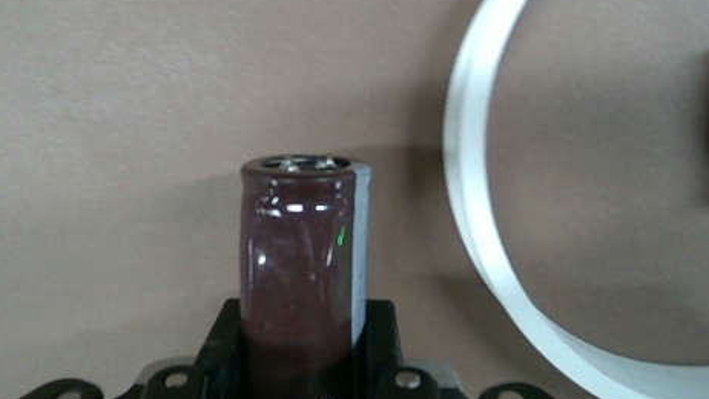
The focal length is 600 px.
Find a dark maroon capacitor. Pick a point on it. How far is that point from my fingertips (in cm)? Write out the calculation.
Where the fingertips would meet: pixel (306, 355), depth: about 16.4 cm
Dark maroon capacitor: pixel (300, 295), depth: about 13.0 cm
Ahead = object depth - fingertip depth = 13.0 - 16.4 = -3.4 cm
Right of the fingertips: about 0.1 cm
Down from the fingertips: about -2.6 cm
Straight-line distance = sqrt(ahead^2 + right^2 + down^2) = sqrt((-3.4)^2 + 0.1^2 + (-2.6)^2) = 4.3 cm
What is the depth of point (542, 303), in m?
0.188
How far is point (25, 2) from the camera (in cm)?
18.4
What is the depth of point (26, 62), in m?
0.185
